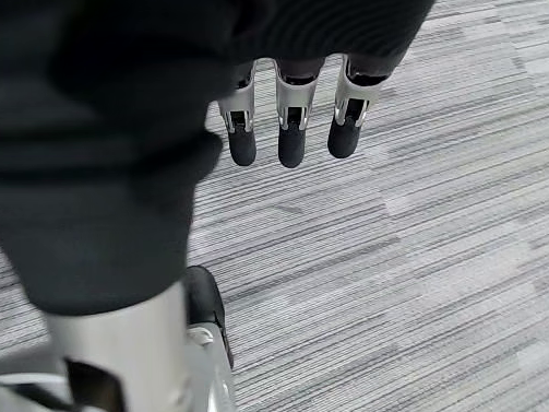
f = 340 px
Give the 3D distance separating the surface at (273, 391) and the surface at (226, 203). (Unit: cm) Around 31.4 cm.
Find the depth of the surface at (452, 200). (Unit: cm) Around 64.4 cm.
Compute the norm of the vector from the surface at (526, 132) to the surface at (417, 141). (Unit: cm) Around 23.0 cm.
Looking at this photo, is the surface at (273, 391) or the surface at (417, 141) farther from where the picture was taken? The surface at (417, 141).
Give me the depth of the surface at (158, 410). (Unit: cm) Around 10.6 cm.
